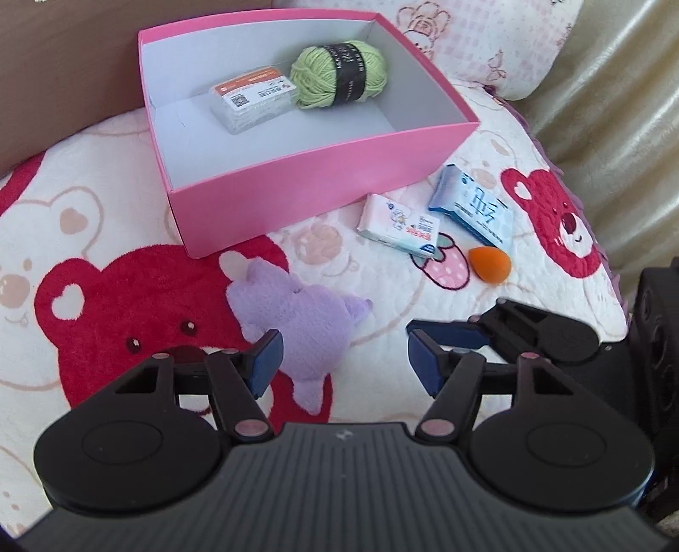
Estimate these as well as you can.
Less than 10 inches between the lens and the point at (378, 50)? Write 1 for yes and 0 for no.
0
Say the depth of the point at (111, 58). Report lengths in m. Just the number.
0.195
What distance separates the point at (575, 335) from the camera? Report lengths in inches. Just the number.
5.9
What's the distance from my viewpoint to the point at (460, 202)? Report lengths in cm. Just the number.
33.7
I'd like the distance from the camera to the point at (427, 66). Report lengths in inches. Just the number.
11.6
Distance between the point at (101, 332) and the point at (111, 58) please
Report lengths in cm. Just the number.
25.6
